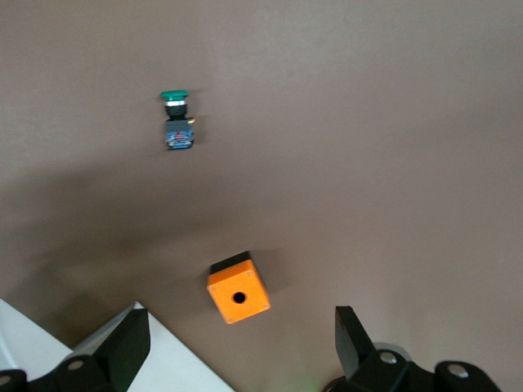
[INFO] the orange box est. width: 0.079 m
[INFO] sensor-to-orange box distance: 0.479 m
